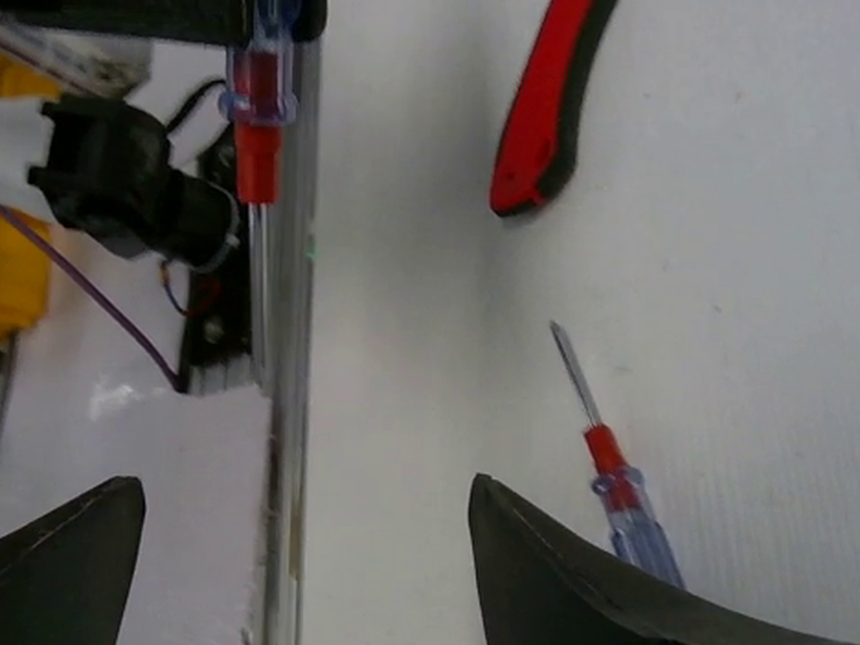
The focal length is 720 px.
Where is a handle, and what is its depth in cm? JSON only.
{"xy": [539, 142], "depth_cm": 35.0}
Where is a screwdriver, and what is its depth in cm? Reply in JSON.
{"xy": [636, 533], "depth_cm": 28.4}
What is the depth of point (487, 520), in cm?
13.6
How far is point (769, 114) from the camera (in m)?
0.29
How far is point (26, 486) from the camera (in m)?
0.75
